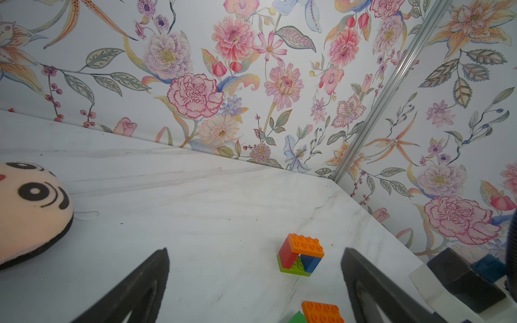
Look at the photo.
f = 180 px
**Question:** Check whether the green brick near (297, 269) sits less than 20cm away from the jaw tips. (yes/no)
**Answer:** no

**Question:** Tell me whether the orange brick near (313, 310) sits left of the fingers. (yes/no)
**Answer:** no

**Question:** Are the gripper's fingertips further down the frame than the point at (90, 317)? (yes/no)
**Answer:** no

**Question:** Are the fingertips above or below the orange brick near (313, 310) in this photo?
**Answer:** above

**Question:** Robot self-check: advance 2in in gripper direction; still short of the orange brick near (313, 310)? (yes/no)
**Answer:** yes

